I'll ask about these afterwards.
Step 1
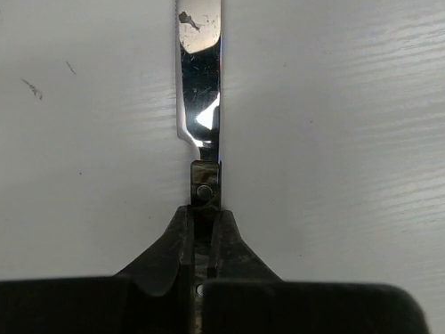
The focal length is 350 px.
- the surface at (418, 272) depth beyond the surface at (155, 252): 2.1 inches
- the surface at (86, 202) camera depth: 6.1 inches
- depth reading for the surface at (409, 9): 4.8 inches
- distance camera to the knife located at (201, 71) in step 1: 5.1 inches
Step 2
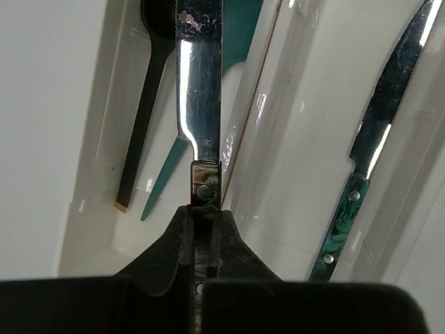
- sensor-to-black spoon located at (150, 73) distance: 8.8 inches
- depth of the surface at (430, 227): 8.5 inches
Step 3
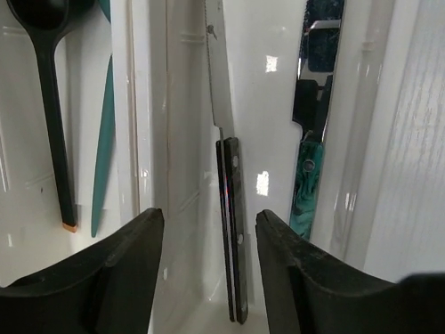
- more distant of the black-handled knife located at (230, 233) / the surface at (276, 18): the black-handled knife located at (230, 233)
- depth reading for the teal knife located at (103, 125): 8.1 inches
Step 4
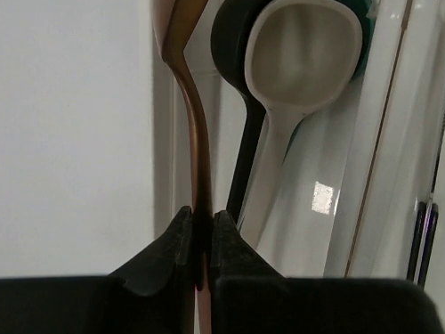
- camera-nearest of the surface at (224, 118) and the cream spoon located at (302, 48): the cream spoon located at (302, 48)
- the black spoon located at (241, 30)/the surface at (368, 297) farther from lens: the black spoon located at (241, 30)
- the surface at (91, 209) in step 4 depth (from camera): 11.1 inches
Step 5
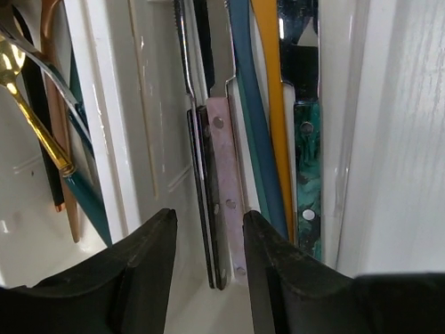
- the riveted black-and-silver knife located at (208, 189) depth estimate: 7.2 inches
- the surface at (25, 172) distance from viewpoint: 8.0 inches
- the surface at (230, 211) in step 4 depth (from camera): 7.9 inches
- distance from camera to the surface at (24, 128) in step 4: 11.3 inches
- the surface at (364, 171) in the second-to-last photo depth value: 4.7 inches
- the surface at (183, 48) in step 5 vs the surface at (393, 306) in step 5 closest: the surface at (393, 306) in step 5
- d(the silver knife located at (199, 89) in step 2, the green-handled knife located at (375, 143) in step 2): 5.2 inches
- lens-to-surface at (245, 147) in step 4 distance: 6.9 inches
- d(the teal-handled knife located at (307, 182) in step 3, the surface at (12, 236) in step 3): 6.7 inches
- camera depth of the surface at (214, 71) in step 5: 6.5 inches
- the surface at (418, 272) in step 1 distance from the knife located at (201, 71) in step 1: 4.8 inches
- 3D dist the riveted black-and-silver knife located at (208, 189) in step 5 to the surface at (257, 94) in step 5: 2.1 inches
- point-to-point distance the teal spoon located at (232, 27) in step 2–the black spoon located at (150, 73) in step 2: 2.3 inches
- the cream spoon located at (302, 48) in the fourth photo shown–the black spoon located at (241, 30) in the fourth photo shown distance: 1.0 inches
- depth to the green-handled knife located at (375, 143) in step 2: 8.4 inches
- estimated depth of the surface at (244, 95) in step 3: 7.2 inches
